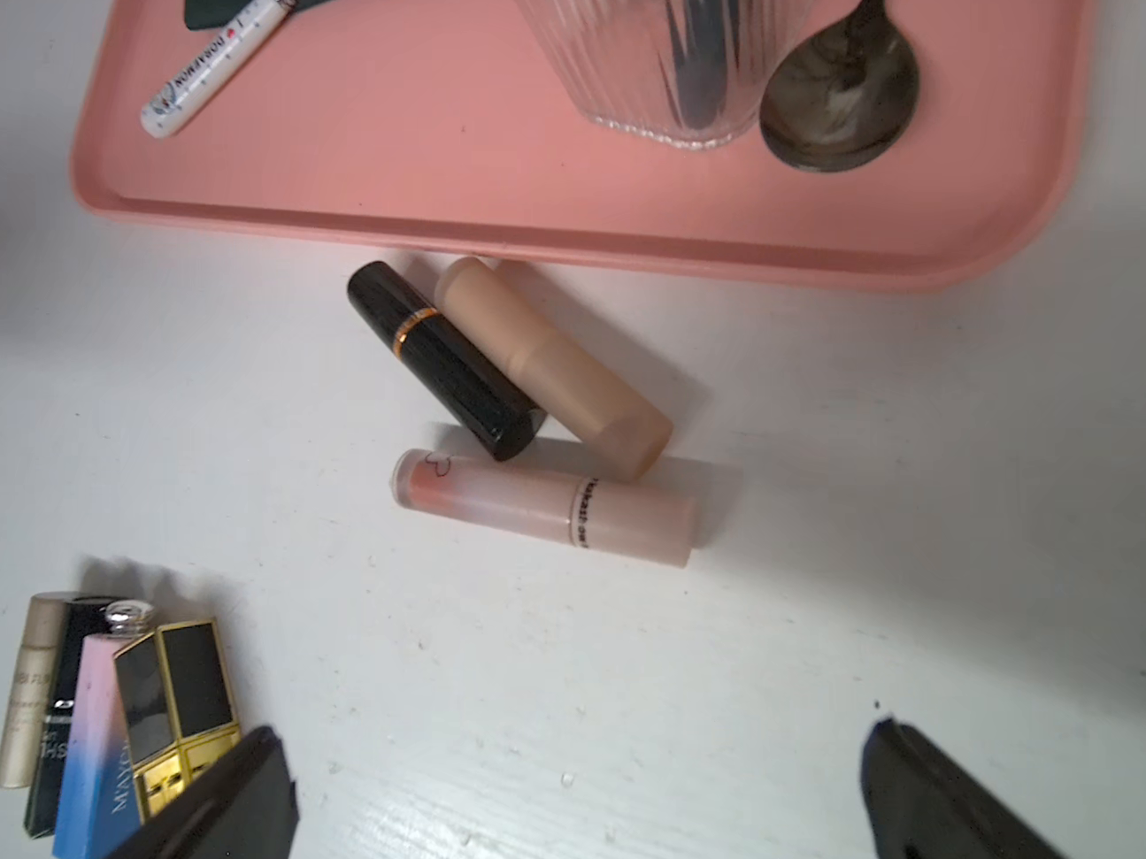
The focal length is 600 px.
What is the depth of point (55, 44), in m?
0.318
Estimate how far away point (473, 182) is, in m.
0.208
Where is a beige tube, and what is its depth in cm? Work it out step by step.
Position in the image: (547, 364)
Opposite edges: (447, 270), (656, 459)
Apparent size = √((656 - 447)² + (459 - 270)²) = 282 px
True size ≈ 8.5 cm
Distance = focal length · true size / apparent size = 600 · 8.5 / 282 = 18.1 cm
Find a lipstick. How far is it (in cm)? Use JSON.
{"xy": [452, 367], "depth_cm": 18.3}
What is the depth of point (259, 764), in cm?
8.5
